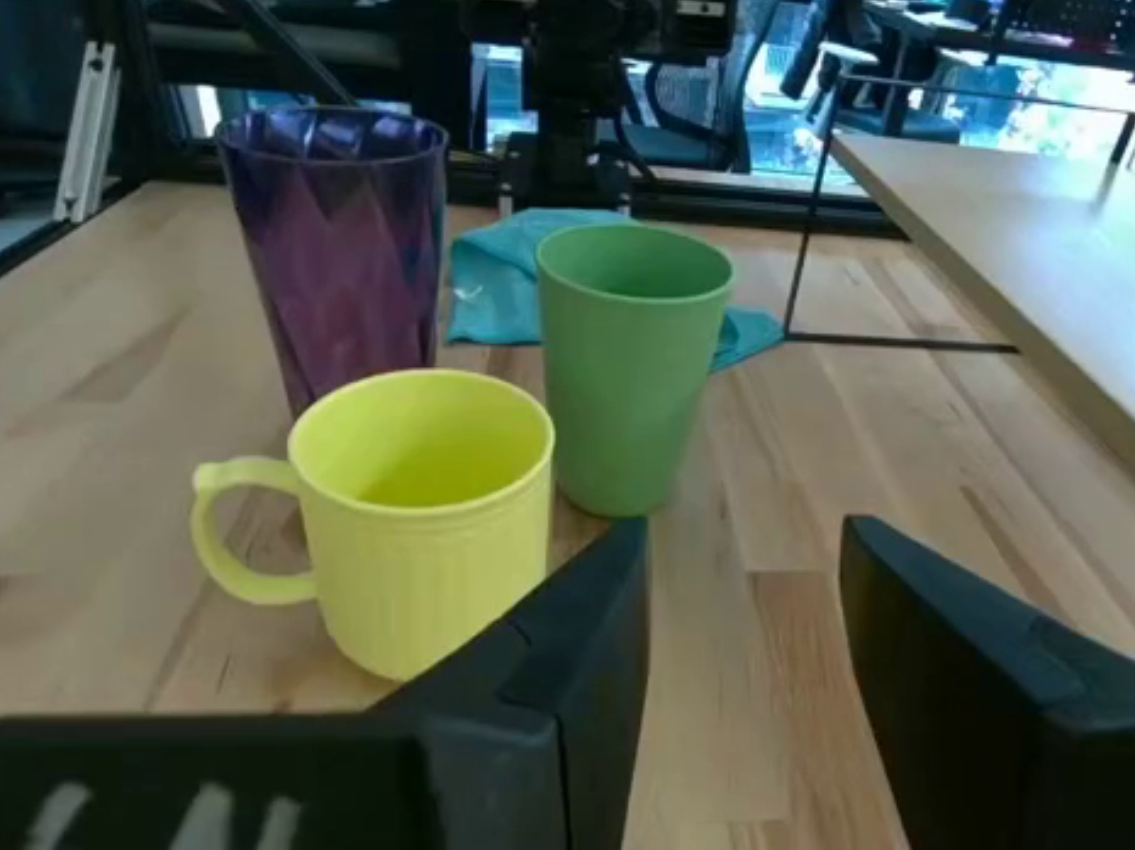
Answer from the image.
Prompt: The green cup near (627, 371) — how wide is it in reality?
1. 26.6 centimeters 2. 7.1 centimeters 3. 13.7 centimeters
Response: 2.

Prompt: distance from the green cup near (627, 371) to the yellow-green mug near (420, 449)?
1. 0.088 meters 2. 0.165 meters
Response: 1.

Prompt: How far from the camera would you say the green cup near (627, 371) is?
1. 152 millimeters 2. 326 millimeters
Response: 2.

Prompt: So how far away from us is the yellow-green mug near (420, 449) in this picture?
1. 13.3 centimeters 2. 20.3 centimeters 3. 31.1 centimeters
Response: 3.

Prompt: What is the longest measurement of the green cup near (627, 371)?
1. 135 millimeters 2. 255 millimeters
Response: 1.

